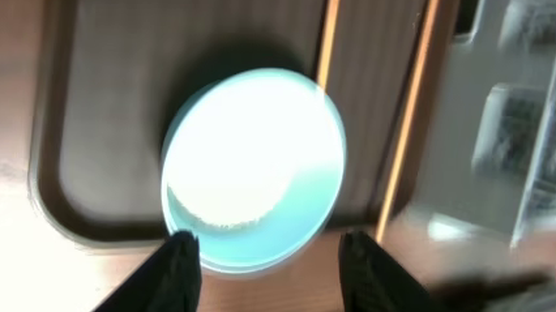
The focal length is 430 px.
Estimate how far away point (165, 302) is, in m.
0.07
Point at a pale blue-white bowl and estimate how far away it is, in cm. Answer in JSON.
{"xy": [243, 249], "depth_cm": 29.6}
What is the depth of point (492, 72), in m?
0.33
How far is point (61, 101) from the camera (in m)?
0.23
